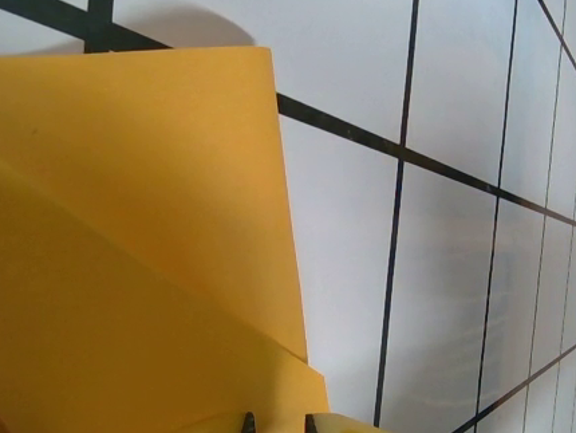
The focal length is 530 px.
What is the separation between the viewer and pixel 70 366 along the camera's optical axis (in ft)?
0.224

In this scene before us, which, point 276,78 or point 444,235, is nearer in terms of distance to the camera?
point 276,78

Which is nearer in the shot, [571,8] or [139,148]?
[139,148]

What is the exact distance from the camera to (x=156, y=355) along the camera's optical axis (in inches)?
3.11

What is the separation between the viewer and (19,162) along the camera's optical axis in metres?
0.064

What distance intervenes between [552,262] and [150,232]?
12.85 inches

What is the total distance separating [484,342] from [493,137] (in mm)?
89

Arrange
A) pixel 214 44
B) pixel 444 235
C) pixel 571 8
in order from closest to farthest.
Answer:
pixel 214 44, pixel 444 235, pixel 571 8

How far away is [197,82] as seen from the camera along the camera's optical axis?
0.086 metres

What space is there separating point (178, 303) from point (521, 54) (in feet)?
0.742

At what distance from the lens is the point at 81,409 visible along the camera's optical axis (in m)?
0.070

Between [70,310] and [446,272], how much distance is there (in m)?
0.149

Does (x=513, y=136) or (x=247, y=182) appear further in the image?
(x=513, y=136)

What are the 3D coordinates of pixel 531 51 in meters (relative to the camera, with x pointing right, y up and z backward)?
(0.118, 0.080, -0.265)

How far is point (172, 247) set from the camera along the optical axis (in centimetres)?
8.2

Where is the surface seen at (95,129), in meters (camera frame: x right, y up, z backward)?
(-0.026, 0.012, -0.072)

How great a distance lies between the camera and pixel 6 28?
2.52 inches

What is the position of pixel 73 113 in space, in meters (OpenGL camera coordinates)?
(-0.028, 0.013, -0.069)

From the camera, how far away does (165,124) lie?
8.1cm

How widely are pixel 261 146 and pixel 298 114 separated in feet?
0.060

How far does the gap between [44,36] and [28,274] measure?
30mm

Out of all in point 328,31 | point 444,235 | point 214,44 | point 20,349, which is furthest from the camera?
point 444,235

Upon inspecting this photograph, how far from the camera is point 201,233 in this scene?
8.7 centimetres
